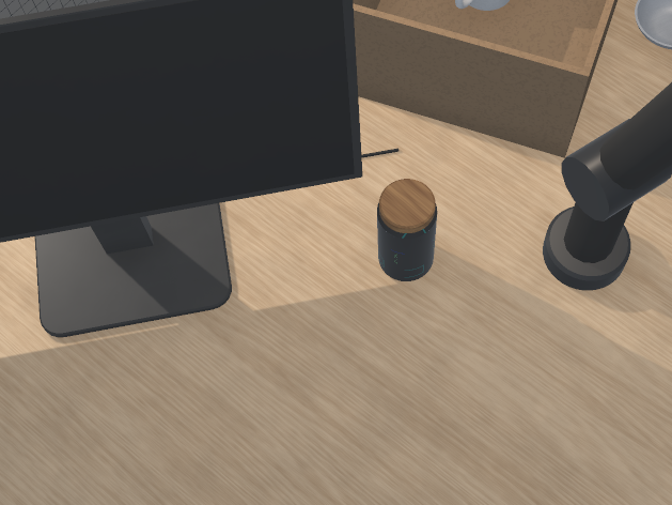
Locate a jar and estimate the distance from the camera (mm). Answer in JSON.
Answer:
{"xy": [406, 229], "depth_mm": 1074}

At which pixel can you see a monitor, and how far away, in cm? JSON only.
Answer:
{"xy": [125, 140], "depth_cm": 99.8}

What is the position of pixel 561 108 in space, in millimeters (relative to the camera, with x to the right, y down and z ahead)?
(254, -162, 1168)

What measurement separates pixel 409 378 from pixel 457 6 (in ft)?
1.588

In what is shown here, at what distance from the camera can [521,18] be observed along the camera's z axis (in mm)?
1341

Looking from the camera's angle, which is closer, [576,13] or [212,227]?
[212,227]

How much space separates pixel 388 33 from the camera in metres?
1.166

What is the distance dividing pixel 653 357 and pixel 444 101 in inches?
15.09

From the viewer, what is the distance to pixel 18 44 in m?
0.848

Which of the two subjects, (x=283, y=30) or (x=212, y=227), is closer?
(x=283, y=30)

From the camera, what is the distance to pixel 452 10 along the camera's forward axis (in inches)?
53.24

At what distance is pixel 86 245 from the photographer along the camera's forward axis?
1.224 meters

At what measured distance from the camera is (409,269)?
3.795ft

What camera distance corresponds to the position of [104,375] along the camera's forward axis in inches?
45.86

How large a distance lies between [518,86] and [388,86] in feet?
0.568

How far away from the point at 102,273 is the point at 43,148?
0.833 ft

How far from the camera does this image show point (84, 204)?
109.1cm

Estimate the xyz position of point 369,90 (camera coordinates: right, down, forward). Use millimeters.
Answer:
(41, -200, 1284)

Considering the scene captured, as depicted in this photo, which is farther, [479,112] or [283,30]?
[479,112]
